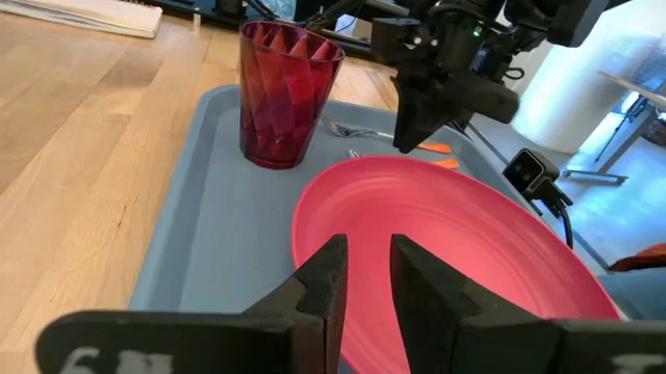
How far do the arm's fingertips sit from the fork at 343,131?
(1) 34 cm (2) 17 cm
(1) 34 cm
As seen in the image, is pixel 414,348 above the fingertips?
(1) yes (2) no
(2) no
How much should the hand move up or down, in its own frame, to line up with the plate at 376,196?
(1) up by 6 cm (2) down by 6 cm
(2) down by 6 cm
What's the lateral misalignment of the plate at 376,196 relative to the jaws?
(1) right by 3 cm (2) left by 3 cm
(1) right by 3 cm
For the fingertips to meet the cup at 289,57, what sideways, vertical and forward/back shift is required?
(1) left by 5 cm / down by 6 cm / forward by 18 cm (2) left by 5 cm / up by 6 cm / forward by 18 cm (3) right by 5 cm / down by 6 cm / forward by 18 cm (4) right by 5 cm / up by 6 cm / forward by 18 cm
(2) left by 5 cm / up by 6 cm / forward by 18 cm
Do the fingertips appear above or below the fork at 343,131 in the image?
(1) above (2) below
(2) below
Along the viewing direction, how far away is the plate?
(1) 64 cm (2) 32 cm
(2) 32 cm
